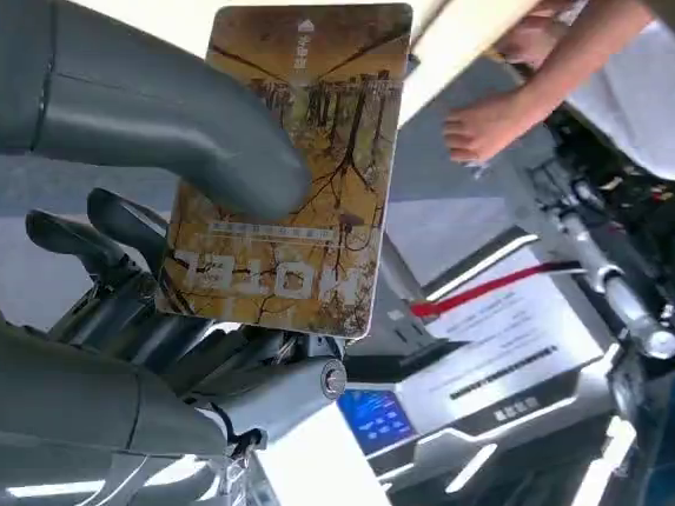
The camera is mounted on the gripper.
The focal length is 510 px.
Is the point at (674, 339) or the point at (379, 444) the nearer one?
The point at (674, 339).
Is the point at (472, 274) or the point at (613, 214) the nearer one?
The point at (613, 214).
Is the point at (394, 421) or the point at (673, 306) the nearer one?
The point at (673, 306).
Estimate the camera's range to the point at (425, 350).
Approx. 4.8 feet.
What's the 3D distance the point at (425, 350) to the point at (394, 421)?
Approx. 20.2 feet.
Distance of the point at (674, 339) relative to the point at (673, 306)?
Approx. 0.4 feet.
Please compute the straight-line distance between the point at (379, 444) and the point at (613, 214).
Approx. 19.7 feet.
